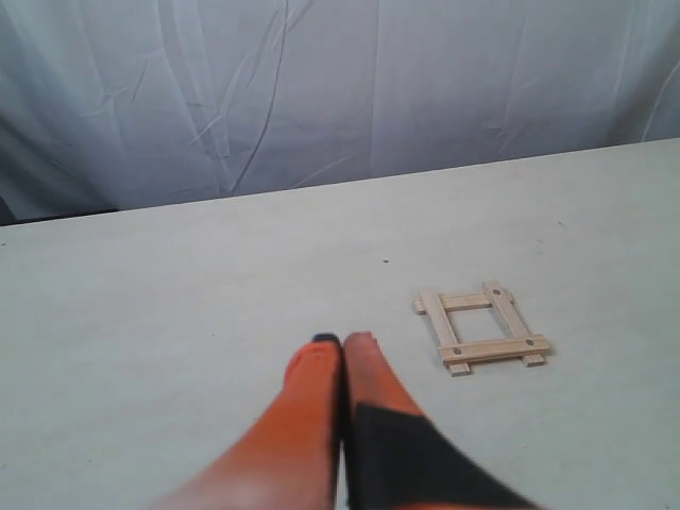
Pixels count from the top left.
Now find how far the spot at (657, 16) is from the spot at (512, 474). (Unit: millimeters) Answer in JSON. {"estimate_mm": 805}
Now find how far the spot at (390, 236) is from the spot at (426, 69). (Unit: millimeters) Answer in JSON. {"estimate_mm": 324}
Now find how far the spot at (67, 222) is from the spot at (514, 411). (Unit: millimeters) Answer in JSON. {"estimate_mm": 584}
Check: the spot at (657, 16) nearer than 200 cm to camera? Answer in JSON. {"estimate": true}
